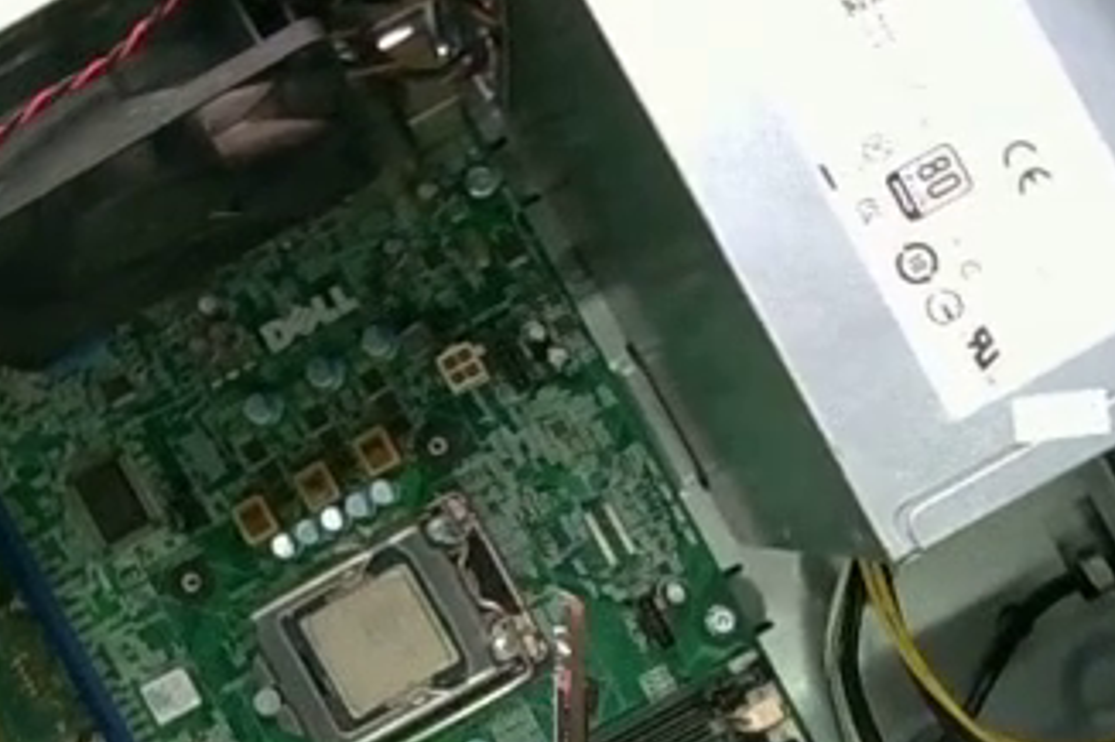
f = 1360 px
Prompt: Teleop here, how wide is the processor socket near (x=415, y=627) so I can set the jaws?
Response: 67 millimetres

